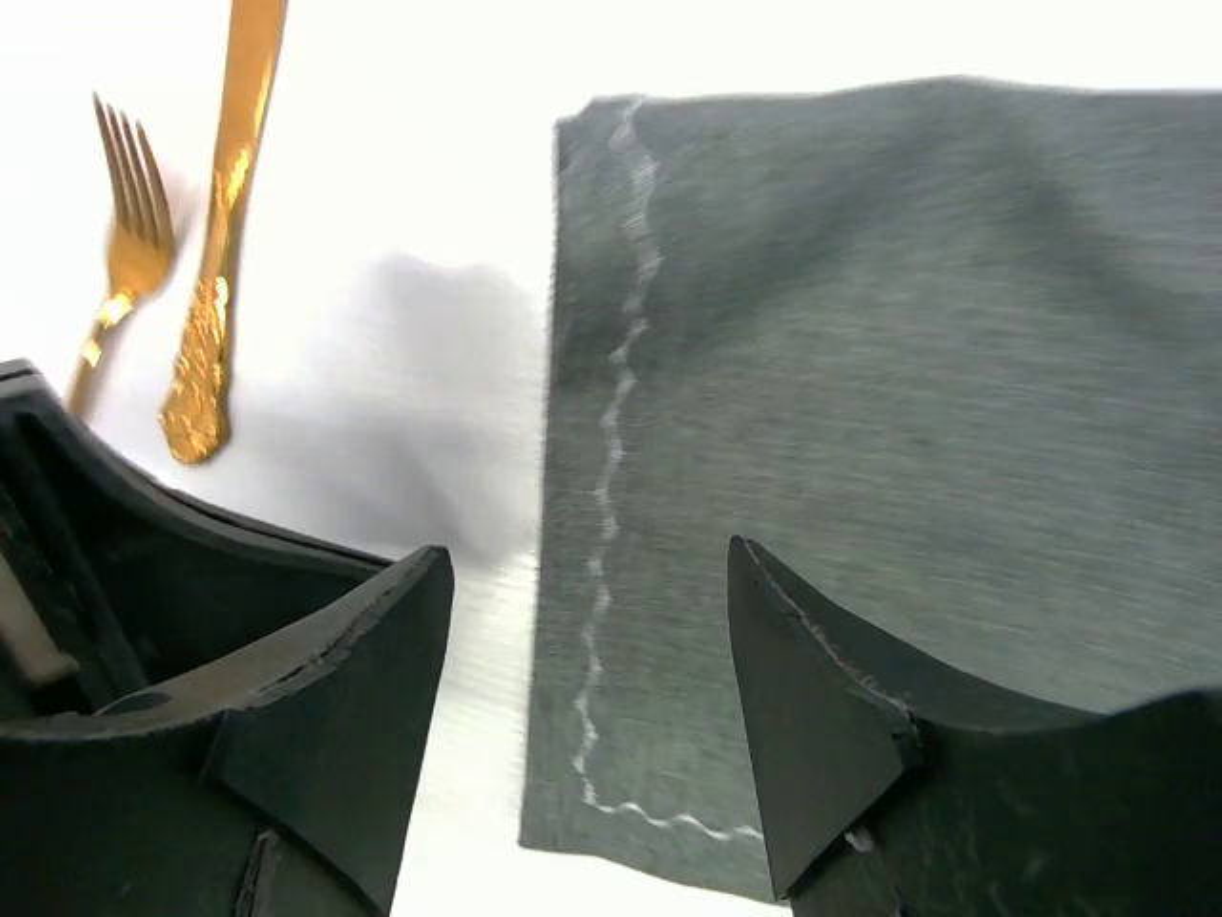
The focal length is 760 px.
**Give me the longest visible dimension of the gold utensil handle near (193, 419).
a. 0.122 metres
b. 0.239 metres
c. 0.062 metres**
c. 0.062 metres

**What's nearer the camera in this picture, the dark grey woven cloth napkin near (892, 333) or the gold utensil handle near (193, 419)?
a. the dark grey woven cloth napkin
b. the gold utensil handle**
a. the dark grey woven cloth napkin

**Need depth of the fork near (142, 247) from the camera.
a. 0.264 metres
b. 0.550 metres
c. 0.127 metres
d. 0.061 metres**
a. 0.264 metres

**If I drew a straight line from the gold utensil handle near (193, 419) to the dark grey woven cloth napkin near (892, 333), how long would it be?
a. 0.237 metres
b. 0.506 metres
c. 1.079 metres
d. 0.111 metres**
a. 0.237 metres

